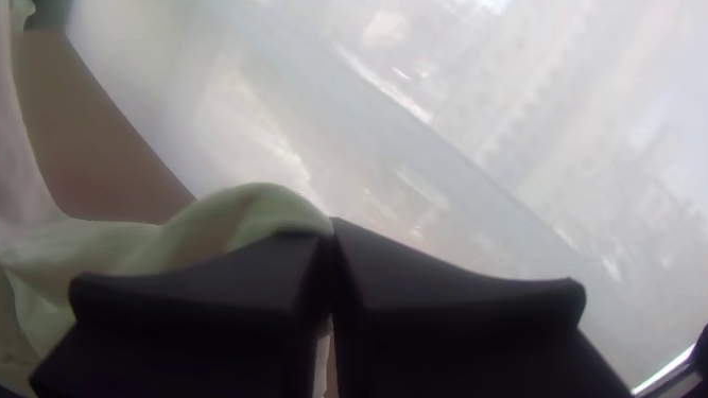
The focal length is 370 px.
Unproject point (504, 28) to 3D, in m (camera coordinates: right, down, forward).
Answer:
(0.219, -0.231, 0.444)

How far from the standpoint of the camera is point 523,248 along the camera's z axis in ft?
1.849

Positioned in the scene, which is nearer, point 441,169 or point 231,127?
point 441,169

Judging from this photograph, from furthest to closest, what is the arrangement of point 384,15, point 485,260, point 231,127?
point 231,127
point 485,260
point 384,15

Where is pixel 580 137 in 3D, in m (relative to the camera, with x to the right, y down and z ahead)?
(0.334, -0.075, 0.457)

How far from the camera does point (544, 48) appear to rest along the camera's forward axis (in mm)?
431

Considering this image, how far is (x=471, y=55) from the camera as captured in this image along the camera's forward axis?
0.481 m

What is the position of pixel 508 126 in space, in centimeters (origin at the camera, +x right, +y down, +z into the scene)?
(23.2, -9.9, 50.1)

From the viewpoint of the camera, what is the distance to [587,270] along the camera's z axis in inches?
20.58

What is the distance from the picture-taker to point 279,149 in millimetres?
696

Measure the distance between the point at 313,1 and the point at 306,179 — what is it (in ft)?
1.085

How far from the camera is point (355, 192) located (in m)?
0.662

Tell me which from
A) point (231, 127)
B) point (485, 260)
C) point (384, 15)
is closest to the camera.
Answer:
point (384, 15)

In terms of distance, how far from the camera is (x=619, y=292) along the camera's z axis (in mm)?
505

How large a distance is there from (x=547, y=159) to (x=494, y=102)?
120 mm

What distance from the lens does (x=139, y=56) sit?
0.767 metres

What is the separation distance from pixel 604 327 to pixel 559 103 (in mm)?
432

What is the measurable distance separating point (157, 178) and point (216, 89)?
0.961 feet

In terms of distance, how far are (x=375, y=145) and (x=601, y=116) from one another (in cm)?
37.2

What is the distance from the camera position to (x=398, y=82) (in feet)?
1.798

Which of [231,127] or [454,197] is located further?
[231,127]

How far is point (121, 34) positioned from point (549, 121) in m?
1.020

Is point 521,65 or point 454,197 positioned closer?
point 521,65
